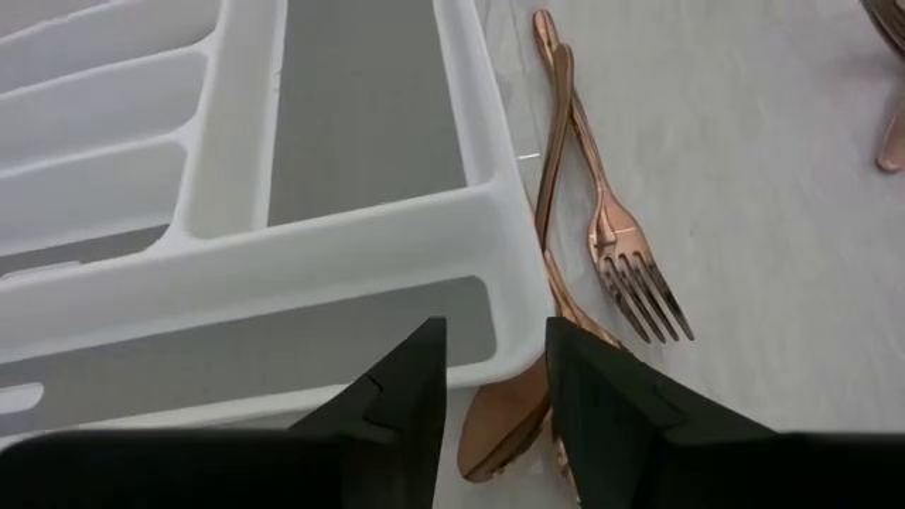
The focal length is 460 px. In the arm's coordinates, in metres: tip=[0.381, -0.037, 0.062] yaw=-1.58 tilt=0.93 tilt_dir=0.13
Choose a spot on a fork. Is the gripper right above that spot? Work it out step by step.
Fork: at (644, 289)
Going straight down, the gripper lands at: (502, 356)
Error right in the picture: about 0.051 m
Error up in the picture: about 0.038 m
Picture right, in the arm's axes = (cos(yaw), sin(yaw)) = (cos(-1.58), sin(-1.58)) = (-0.009, -1.000)
Picture up, in the arm's axes = (-sin(yaw), cos(yaw)) = (1.000, -0.009)
Move = error right * picture right + error up * picture up = 0.051 * (-0.009, -1.000) + 0.038 * (1.000, -0.009) = (0.038, -0.051) m
Goal = tip + move = (0.381, -0.037) + (0.038, -0.051) = (0.419, -0.088) m
Distance to move = sqrt(0.038^2 + (-0.051)^2) = 0.064 m
Lined up (within 0.02 m)? 0.064 >= 0.02, so no
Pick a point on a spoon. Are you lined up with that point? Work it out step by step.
Spoon: at (504, 416)
Going straight down, the gripper lands at: (502, 356)
Error right in the picture: about -0.003 m
Error up in the picture: about -0.011 m
Picture right, in the arm's axes = (cos(yaw), sin(yaw)) = (cos(-1.58), sin(-1.58)) = (-0.009, -1.000)
Picture up, in the arm's axes = (-sin(yaw), cos(yaw)) = (1.000, -0.009)
Move = error right * picture right + error up * picture up = -0.003 * (-0.009, -1.000) + (-0.011) * (1.000, -0.009) = (-0.011, 0.003) m
Goal = tip + move = (0.381, -0.037) + (-0.011, 0.003) = (0.370, -0.034) m
Distance to move = sqrt((-0.011)^2 + 0.003^2) = 0.011 m
Lined up (within 0.02 m)? 0.011 < 0.02, so yes
